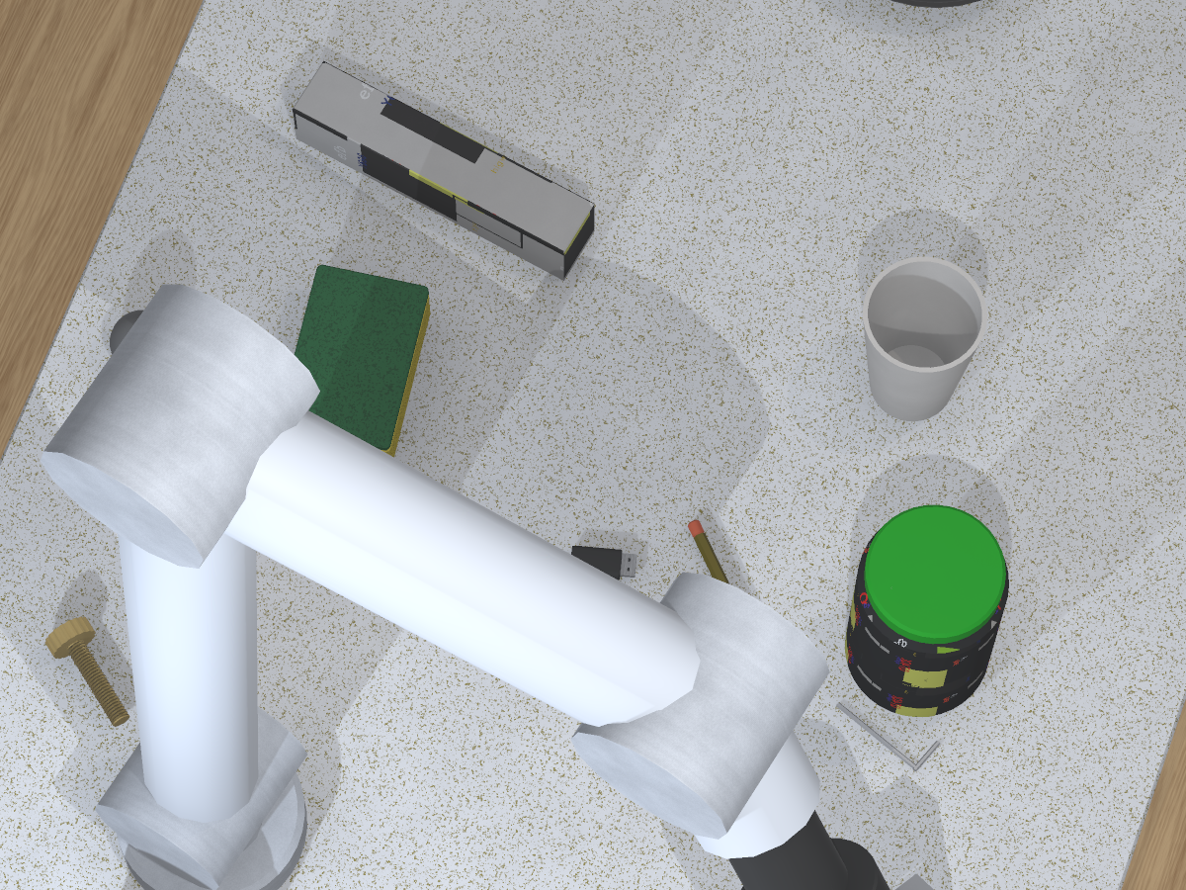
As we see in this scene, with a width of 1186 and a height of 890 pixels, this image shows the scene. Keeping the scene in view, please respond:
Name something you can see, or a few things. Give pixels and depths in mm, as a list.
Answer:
- sponge (363,350): 2764 mm
- hex key (888,744): 2720 mm

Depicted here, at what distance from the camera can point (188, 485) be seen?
194.9 cm

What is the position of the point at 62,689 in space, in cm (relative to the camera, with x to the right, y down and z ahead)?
(-31.6, 14.6, 273.1)

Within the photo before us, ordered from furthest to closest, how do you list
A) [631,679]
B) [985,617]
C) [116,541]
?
[116,541] > [985,617] > [631,679]

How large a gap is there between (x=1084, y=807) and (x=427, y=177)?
0.551 metres

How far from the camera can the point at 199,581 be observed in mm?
2112

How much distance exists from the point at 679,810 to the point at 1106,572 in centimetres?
70.0

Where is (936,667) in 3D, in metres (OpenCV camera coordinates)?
(0.197, 0.127, 2.629)

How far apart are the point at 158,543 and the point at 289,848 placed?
698 millimetres

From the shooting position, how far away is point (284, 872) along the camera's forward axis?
267.0cm

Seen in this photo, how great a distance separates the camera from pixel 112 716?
2.707 meters

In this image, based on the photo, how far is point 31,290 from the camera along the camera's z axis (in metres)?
3.764

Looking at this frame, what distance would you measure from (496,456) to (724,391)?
14.6cm

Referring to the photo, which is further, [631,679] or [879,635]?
[879,635]

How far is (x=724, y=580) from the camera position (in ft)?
9.020

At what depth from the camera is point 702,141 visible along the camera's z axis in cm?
285.6

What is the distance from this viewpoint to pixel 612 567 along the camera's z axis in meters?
2.749

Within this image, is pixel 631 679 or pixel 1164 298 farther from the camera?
pixel 1164 298
